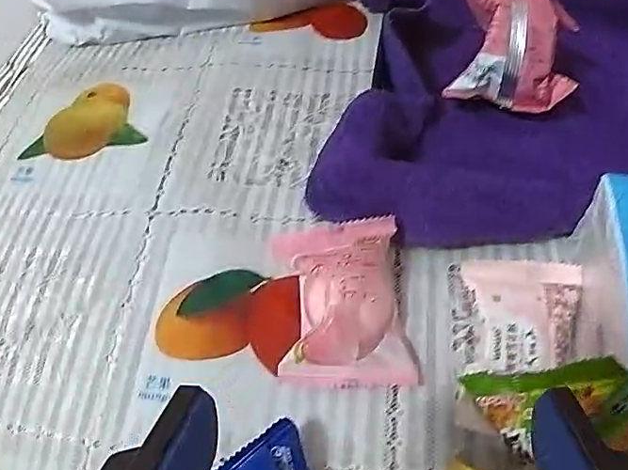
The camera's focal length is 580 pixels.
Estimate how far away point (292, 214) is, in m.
0.280
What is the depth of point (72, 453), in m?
0.204
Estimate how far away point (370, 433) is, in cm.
21.7
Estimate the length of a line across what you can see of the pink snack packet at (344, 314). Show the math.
Actual span ≈ 6.8 cm
Edge pixels: (341, 224), (348, 385)
Span in pixels = √((348 − 341)² + (385 − 224)²) = 161 px
